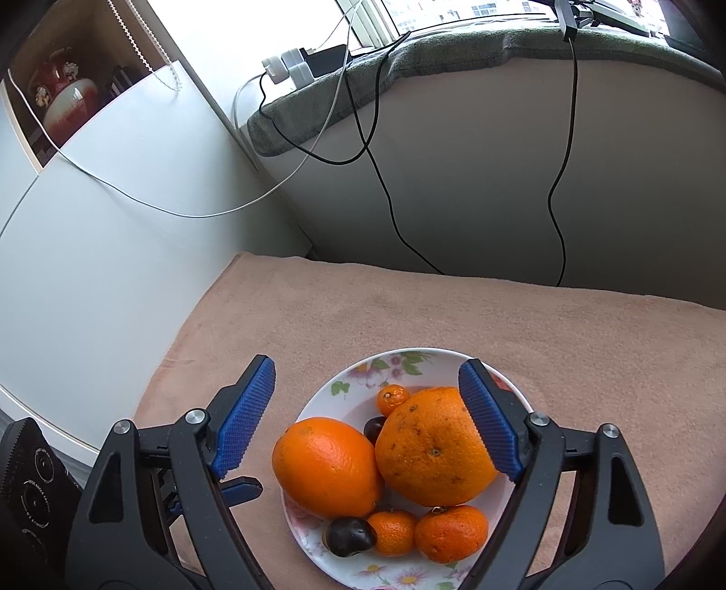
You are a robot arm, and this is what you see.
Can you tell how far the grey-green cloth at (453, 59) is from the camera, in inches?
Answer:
about 7.7 inches
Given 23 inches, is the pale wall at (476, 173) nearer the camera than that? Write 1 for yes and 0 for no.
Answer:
1
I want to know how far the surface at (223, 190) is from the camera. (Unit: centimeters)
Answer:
about 44.5 centimeters
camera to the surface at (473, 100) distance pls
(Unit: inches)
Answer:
about 8.7 inches
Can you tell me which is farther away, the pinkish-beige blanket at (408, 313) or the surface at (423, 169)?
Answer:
the surface at (423, 169)
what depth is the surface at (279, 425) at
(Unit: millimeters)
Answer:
about 233 millimeters
